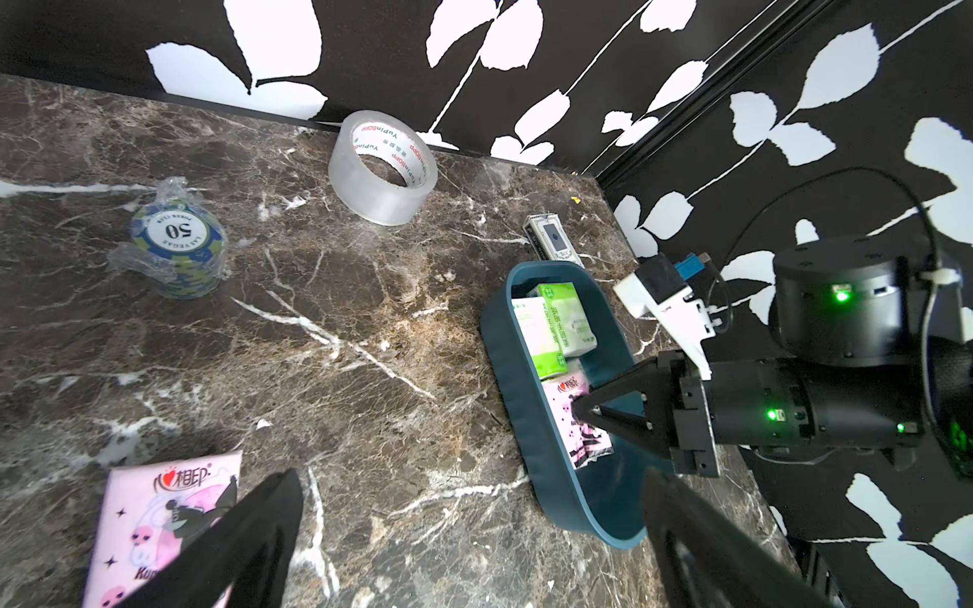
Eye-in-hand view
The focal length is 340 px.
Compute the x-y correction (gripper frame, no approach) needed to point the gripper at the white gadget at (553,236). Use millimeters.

107 to the right / 62 down

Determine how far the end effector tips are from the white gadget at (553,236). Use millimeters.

427

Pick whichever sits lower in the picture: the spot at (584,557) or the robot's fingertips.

the spot at (584,557)

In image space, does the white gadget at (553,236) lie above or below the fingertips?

above

